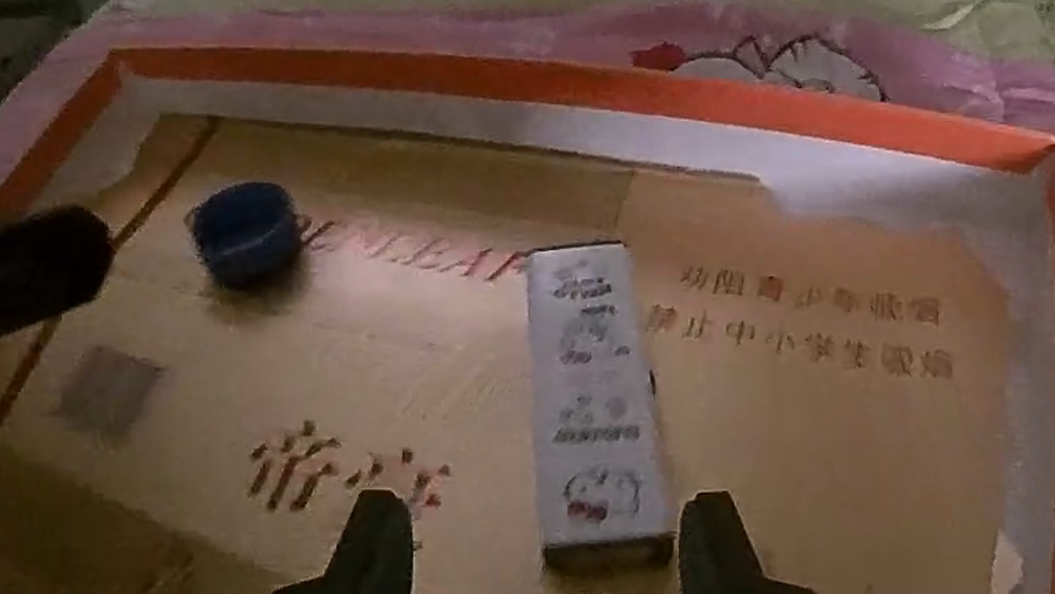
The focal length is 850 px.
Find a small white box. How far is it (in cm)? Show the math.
Pixel: (602, 484)
Edge pixels: (533, 416), (652, 398)
Apparent size = √((652 - 533)² + (416 - 398)²) = 120 px
Physical size ≈ 2.4 cm
Distance = focal length · physical size / apparent size = 850 · 2.4 / 120 = 17.0 cm
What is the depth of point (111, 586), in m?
0.17
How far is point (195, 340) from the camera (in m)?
0.21
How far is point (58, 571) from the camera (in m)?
0.18
